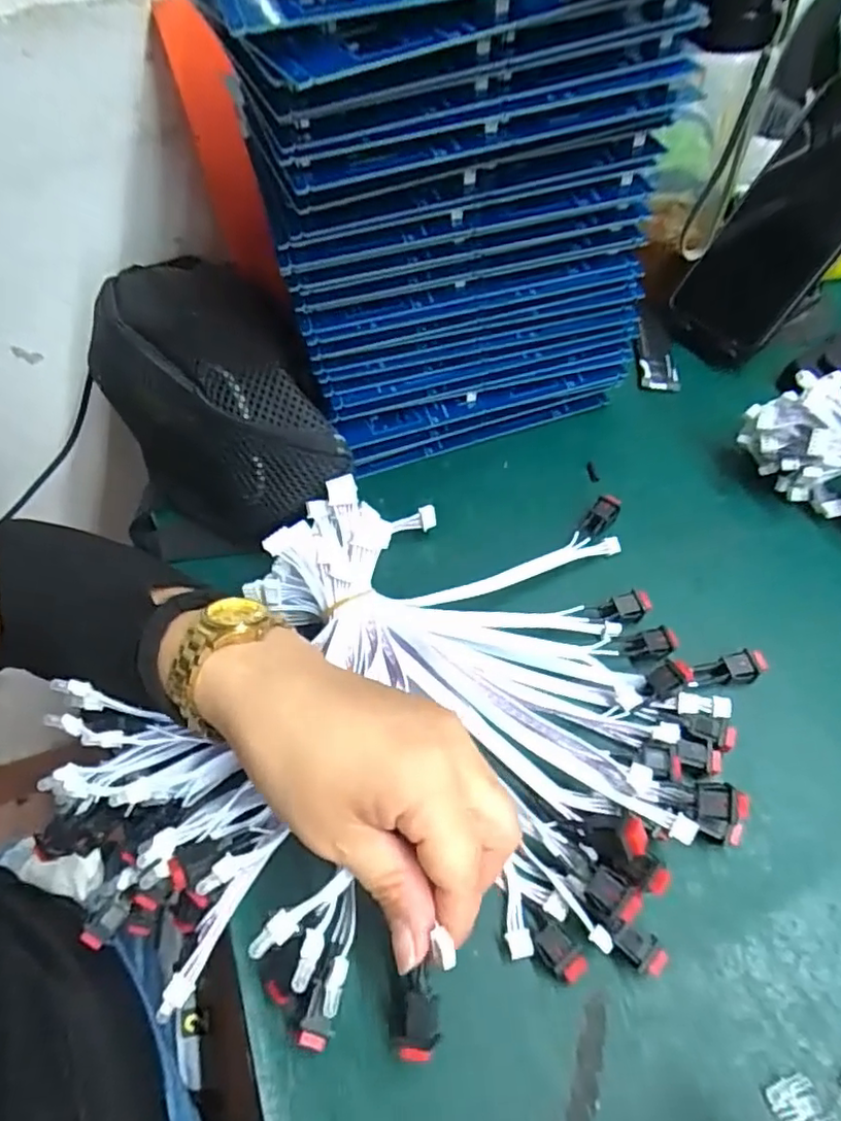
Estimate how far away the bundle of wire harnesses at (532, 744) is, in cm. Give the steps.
Edges: (54, 793), (743, 793)
Real span: about 30.5 cm
Span in the image = 743 - 54 = 689 px
Focal length: about 620 px
Distance from the camera = focal length * real span / span in the image = 620 * 30.5 / 689 = 27.4 cm
